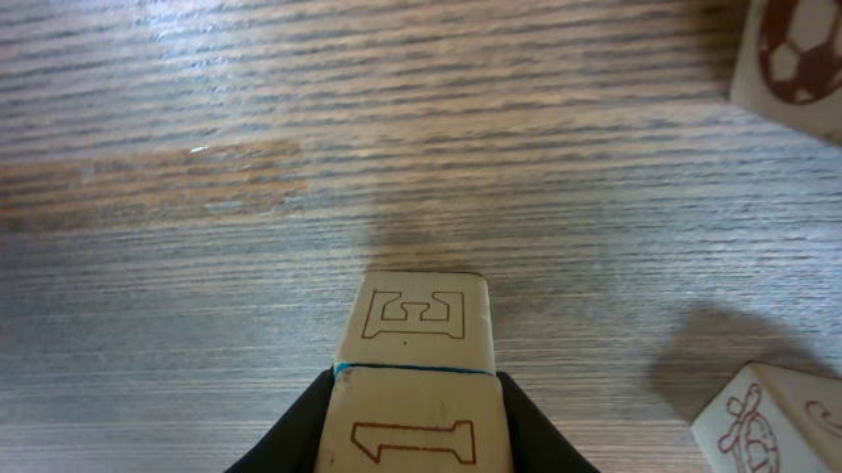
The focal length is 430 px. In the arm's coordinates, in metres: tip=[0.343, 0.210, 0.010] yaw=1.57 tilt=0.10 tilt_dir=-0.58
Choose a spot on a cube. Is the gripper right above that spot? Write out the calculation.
Cube: pixel (416, 421)
Where the gripper would land: (421, 327)
Offset right in the image ~ 0.001 m
Offset up in the image ~ 0.018 m (measured in the arm's xy plane; from this camera angle, the point appears below the landing spot)
Image right, in the arm's axes = (cos(yaw), sin(yaw)) = (cos(1.57), sin(1.57)) = (0.001, 1.000)
Image up, in the arm's axes = (-sin(yaw), cos(yaw)) = (-1.000, 0.001)
Move = offset right * image right + offset up * image up = 0.001 * (0.001, 1.000) + 0.018 * (-1.000, 0.001) = (-0.018, 0.001) m
New position = tip + move = (0.343, 0.210) + (-0.018, 0.001) = (0.325, 0.211) m
Distance to move = sqrt((-0.018)**2 + 0.001**2) = 0.018 m
Lined up (within 0.02 m)? 0.018 < 0.02, so yes
